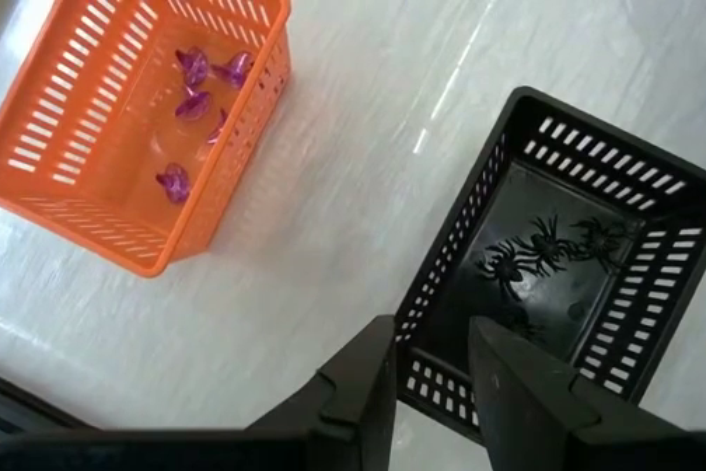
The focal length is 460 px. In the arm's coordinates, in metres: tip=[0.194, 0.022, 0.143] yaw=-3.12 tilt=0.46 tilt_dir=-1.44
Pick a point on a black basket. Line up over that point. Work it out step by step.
Black basket: at (566, 175)
Where the gripper would land: (425, 319)
Error right in the picture ≈ 0.080 m
Error up in the picture ≈ 0.078 m
Picture right, in the arm's axes = (cos(yaw), sin(yaw)) = (cos(-3.12), sin(-3.12)) = (-1.000, -0.022)
Picture up, in the arm's axes = (-sin(yaw), cos(yaw)) = (0.022, -1.000)
Move = error right · picture right + error up · picture up = 0.080 · (-1.000, -0.022) + 0.078 · (0.022, -1.000) = (-0.078, -0.080) m
New position = tip + move = (0.194, 0.022) + (-0.078, -0.080) = (0.116, -0.058) m
Length of the move = √((-0.078)² + (-0.080)²) = 0.112 m
Already lined up (within 0.02 m)? 0.112 ≥ 0.02, so no
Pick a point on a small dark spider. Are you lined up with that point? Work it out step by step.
Small dark spider: at (504, 267)
Where the gripper would land: (425, 319)
Error right in the picture ≈ 0.046 m
Error up in the picture ≈ 0.029 m
Picture right, in the arm's axes = (cos(yaw), sin(yaw)) = (cos(-3.12), sin(-3.12)) = (-1.000, -0.022)
Picture up, in the arm's axes = (-sin(yaw), cos(yaw)) = (0.022, -1.000)
Move = error right · picture right + error up · picture up = 0.046 · (-1.000, -0.022) + 0.029 · (0.022, -1.000) = (-0.045, -0.030) m
New position = tip + move = (0.194, 0.022) + (-0.045, -0.030) = (0.149, -0.008) m
Length of the move = √((-0.045)² + (-0.030)²) = 0.054 m
Lined up (within 0.02 m)? 0.054 ≥ 0.02, so no
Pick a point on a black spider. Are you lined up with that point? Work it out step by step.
Black spider: at (601, 237)
Where the gripper would land: (425, 319)
Error right in the picture ≈ 0.100 m
Error up in the picture ≈ 0.045 m
Picture right, in the arm's axes = (cos(yaw), sin(yaw)) = (cos(-3.12), sin(-3.12)) = (-1.000, -0.022)
Picture up, in the arm's axes = (-sin(yaw), cos(yaw)) = (0.022, -1.000)
Move = error right · picture right + error up · picture up = 0.100 · (-1.000, -0.022) + 0.045 · (0.022, -1.000) = (-0.099, -0.047) m
New position = tip + move = (0.194, 0.022) + (-0.099, -0.047) = (0.095, -0.025) m
Length of the move = √((-0.099)² + (-0.047)²) = 0.110 m
Lined up (within 0.02 m)? 0.110 ≥ 0.02, so no
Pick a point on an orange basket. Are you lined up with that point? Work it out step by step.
Orange basket: at (87, 133)
Where the gripper would land: (425, 319)
Error right in the picture ≈ -0.197 m
Error up in the picture ≈ 0.109 m
Picture right, in the arm's axes = (cos(yaw), sin(yaw)) = (cos(-3.12), sin(-3.12)) = (-1.000, -0.022)
Picture up, in the arm's axes = (-sin(yaw), cos(yaw)) = (0.022, -1.000)
Move = error right · picture right + error up · picture up = -0.197 · (-1.000, -0.022) + 0.109 · (0.022, -1.000) = (0.199, -0.105) m
New position = tip + move = (0.194, 0.022) + (0.199, -0.105) = (0.393, -0.083) m
Length of the move = √(0.199² + (-0.105)²) = 0.225 m
Lined up (within 0.02 m)? 0.225 ≥ 0.02, so no
